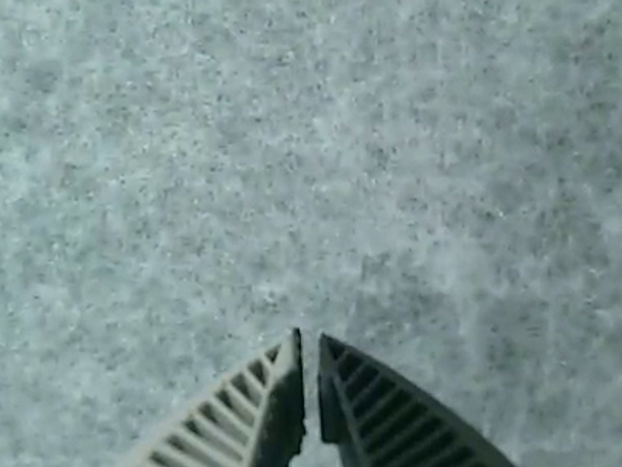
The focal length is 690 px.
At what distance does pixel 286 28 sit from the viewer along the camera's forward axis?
0.552 ft

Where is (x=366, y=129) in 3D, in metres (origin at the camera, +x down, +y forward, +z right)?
(-0.024, 0.163, 0.013)

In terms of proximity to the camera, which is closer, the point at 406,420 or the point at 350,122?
the point at 406,420

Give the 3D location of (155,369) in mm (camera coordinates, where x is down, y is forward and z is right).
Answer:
(29, 152, -33)

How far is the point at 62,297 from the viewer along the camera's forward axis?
0.517 feet

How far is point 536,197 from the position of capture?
158mm

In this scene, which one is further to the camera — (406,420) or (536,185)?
(536,185)

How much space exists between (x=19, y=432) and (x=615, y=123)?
15.0cm

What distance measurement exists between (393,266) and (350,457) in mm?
62

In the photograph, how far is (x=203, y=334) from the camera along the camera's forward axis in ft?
0.50

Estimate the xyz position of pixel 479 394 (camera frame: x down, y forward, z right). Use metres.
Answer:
(0.035, 0.149, 0.037)

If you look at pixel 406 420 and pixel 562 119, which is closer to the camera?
pixel 406 420

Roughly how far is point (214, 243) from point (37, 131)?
0.05 m

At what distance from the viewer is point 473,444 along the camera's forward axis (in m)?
0.09

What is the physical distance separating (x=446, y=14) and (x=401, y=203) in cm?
4.8

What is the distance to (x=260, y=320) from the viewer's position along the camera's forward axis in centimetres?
15.4

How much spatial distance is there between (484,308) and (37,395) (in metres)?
0.10

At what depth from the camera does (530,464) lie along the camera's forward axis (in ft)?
0.48

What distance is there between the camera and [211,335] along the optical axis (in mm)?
153

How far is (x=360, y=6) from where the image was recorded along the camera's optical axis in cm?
16.9
